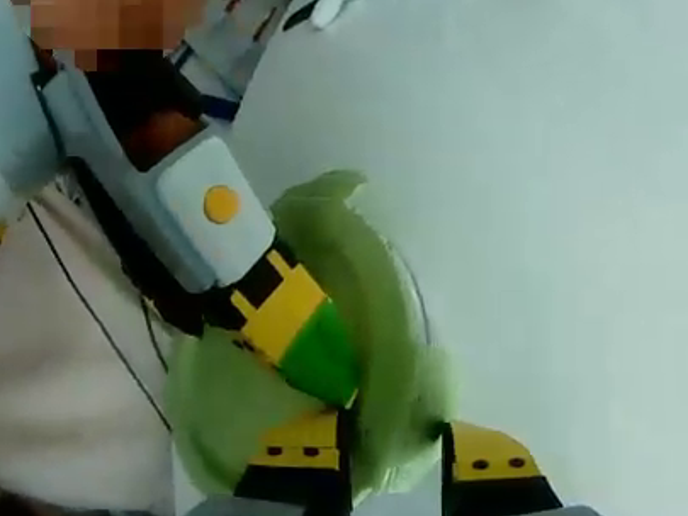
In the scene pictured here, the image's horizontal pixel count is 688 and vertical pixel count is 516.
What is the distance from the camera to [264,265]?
9.0 cm

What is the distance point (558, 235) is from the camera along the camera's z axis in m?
0.17

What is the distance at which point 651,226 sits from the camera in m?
0.14

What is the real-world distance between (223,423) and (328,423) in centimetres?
8.5

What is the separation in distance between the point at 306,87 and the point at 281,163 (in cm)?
13.3

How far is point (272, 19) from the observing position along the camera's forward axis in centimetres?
310.2

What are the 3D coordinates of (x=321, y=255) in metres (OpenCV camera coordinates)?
(-0.010, -0.001, 0.156)

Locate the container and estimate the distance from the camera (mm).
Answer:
[381,263], 132 mm

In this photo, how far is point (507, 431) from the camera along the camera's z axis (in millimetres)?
147

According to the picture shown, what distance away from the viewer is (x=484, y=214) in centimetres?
20.5

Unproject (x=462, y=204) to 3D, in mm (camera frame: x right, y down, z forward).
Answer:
(75, -34, 217)

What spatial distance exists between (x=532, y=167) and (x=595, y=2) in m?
0.23

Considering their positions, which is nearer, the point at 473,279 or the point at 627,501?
the point at 627,501

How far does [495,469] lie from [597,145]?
0.661ft

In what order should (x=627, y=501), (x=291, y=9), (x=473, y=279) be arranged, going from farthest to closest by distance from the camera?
(x=291, y=9) > (x=473, y=279) > (x=627, y=501)

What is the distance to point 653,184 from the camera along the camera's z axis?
0.473 feet

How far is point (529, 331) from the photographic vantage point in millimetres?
161

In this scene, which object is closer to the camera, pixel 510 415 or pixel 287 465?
pixel 287 465

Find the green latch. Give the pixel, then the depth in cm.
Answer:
[403,408], 10.4 cm
